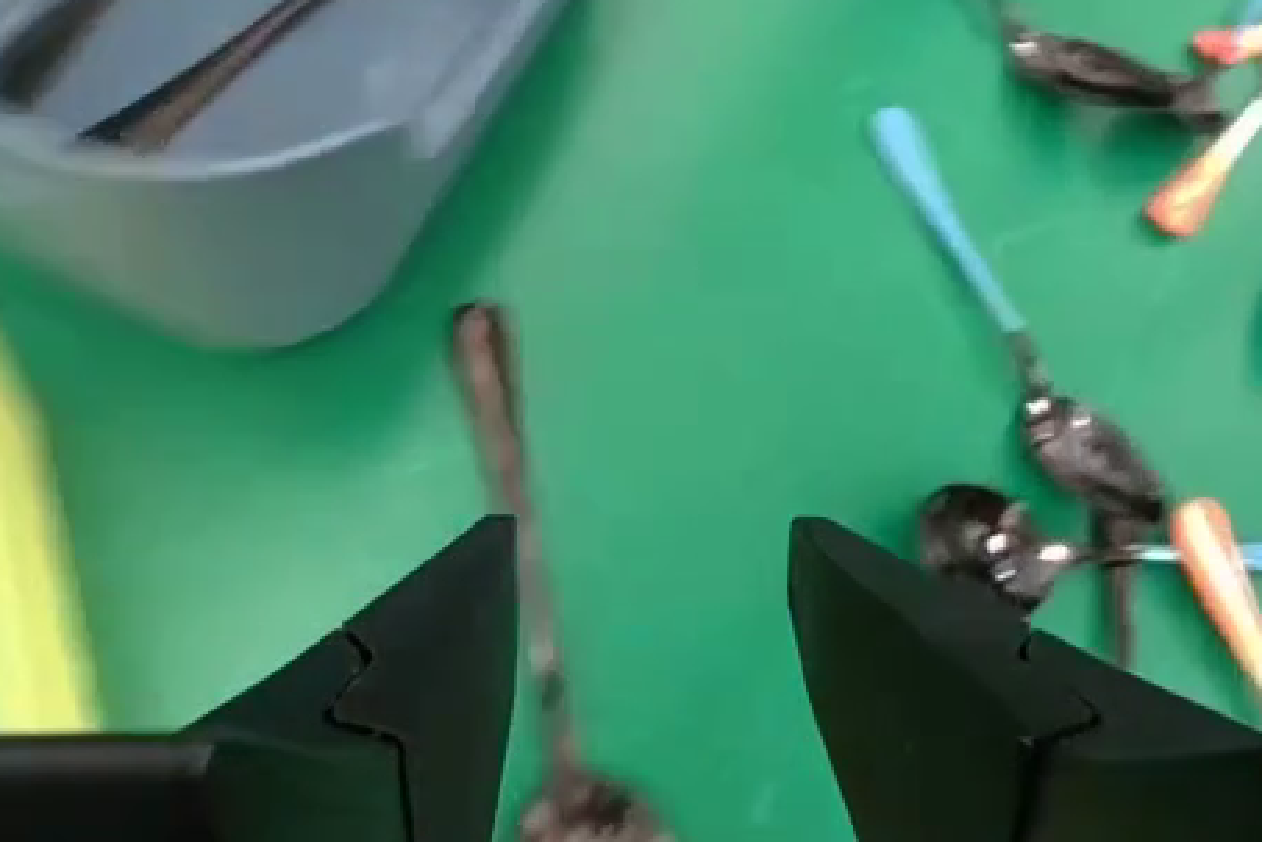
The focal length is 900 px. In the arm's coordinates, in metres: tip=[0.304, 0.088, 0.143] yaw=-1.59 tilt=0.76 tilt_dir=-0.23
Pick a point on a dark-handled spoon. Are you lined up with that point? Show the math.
Dark-handled spoon: pixel (501, 448)
Going straight down, the gripper lands at: (513, 675)
Gap right in the image ≈ -0.005 m
Gap up in the image ≈ 0.063 m
Image right, in the arm's axes = (cos(yaw), sin(yaw)) = (cos(-1.59), sin(-1.59)) = (-0.019, -1.000)
Image up, in the arm's axes = (-sin(yaw), cos(yaw)) = (1.000, -0.019)
Move = gap right · image right + gap up · image up = -0.005 · (-0.019, -1.000) + 0.063 · (1.000, -0.019) = (0.063, 0.004) m
Goal = tip + move = (0.304, 0.088) + (0.063, 0.004) = (0.367, 0.092) m
Length of the move = √(0.063² + 0.004²) = 0.063 m
Lined up (within 0.02 m)? 0.063 ≥ 0.02, so no
